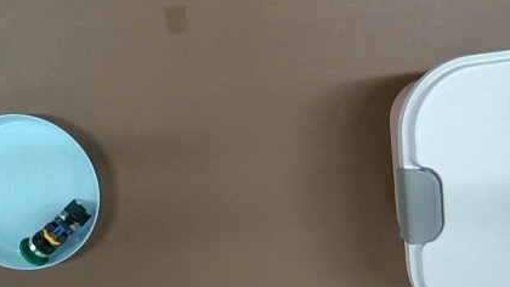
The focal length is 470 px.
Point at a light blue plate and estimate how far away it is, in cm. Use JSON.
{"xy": [15, 168], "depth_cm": 55.4}
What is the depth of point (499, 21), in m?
0.52
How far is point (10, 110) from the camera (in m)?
0.55
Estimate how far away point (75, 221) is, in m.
0.53
